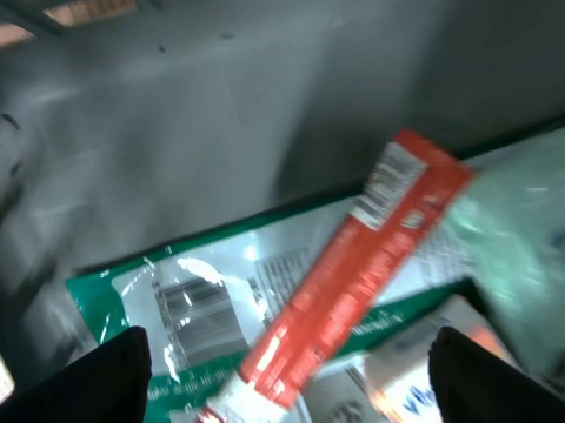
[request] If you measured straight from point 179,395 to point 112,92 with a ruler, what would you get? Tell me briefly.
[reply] They're about 5.3 inches apart.
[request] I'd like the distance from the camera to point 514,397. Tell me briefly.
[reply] 2.5 inches or so.
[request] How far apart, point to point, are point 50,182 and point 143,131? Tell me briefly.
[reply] 1.8 inches or so.
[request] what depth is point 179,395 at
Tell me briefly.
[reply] Roughly 6.8 inches.
